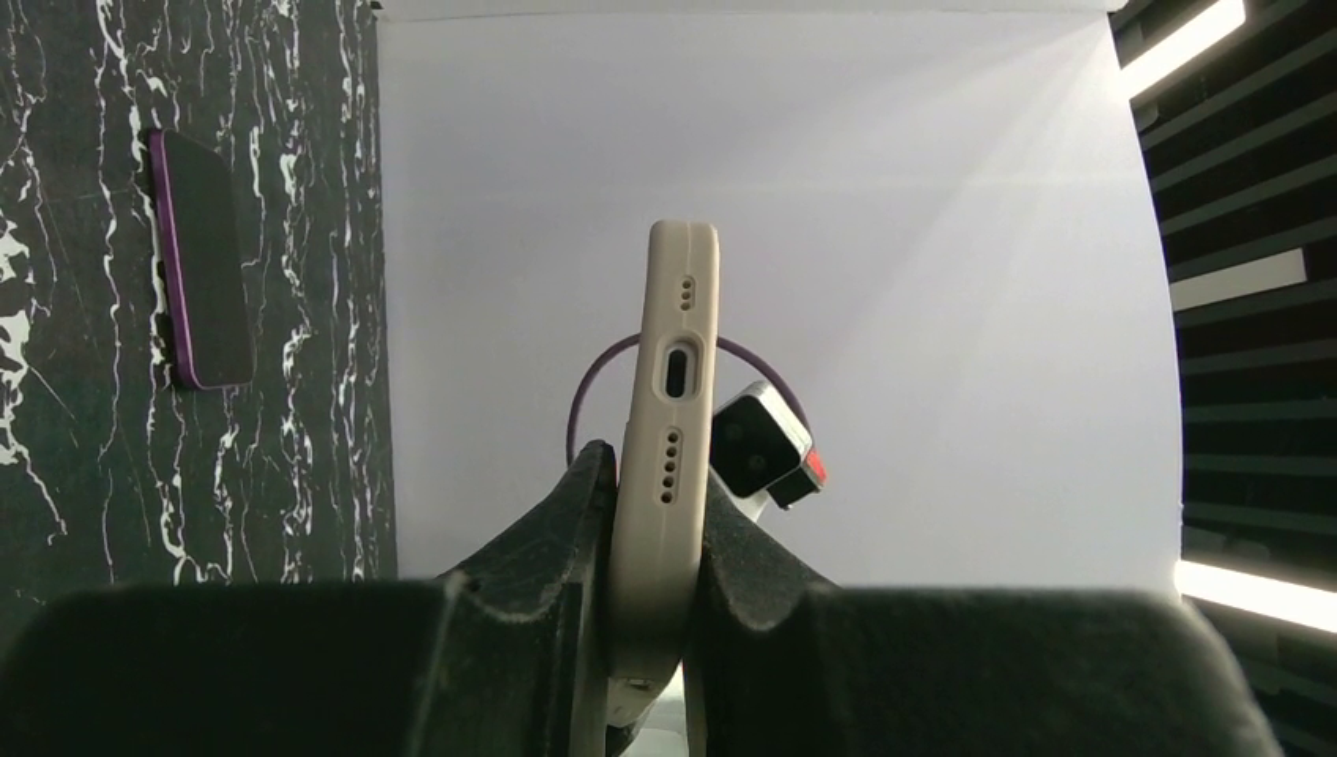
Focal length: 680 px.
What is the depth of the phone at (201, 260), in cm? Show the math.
Real size ≈ 14.6 cm
Opposite edges: (185, 137), (218, 387)
Size in the image = √((218 − 185)² + (387 − 137)²) = 252 px
Distance from the camera = focal length × real size / size in the image = 680 × 14.6 / 252 = 39.4 cm
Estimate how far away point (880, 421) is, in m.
0.818
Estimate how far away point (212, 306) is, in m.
0.401
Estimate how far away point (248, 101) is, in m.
0.479
